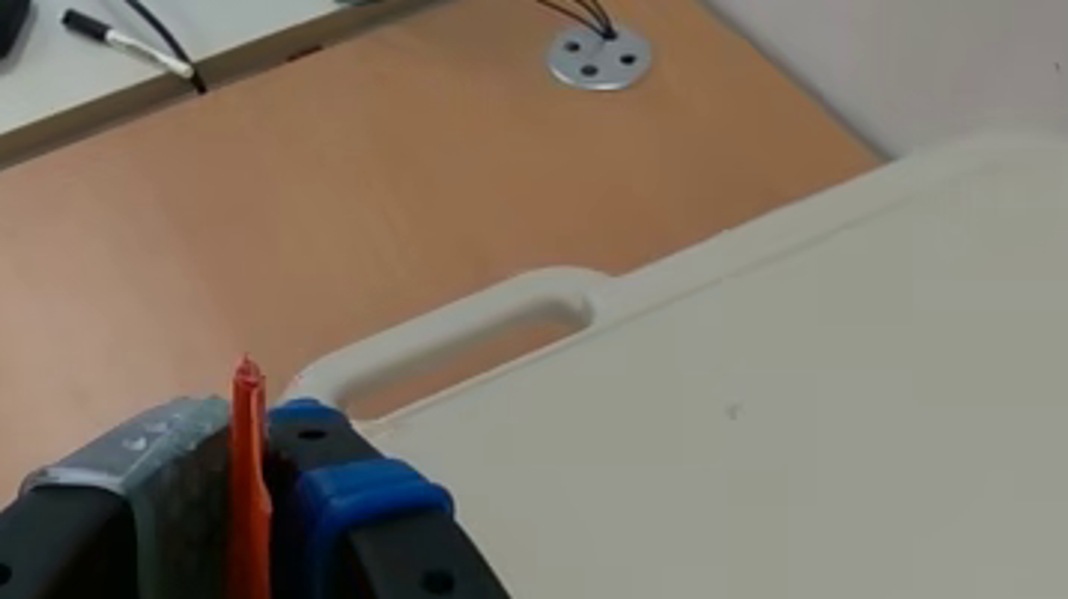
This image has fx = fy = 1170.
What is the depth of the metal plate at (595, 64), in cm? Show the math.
Real size ≈ 7.1 cm
Edge pixels: (550, 58), (648, 58)
Apparent size = 648 − 550 = 98 px
Depth = focal length × real size / apparent size = 1170 × 7.1 / 98 = 84.8 cm
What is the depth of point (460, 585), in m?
0.093
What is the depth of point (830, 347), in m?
0.412
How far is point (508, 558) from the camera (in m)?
0.377
